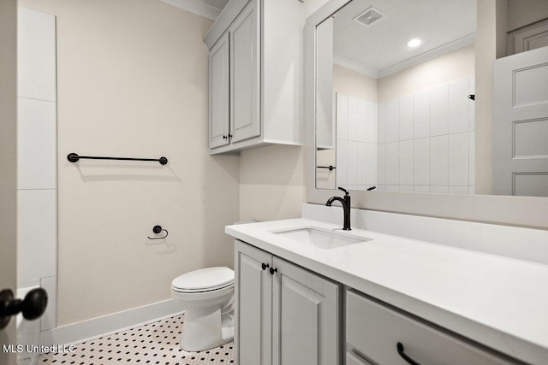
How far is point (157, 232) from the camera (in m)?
2.121
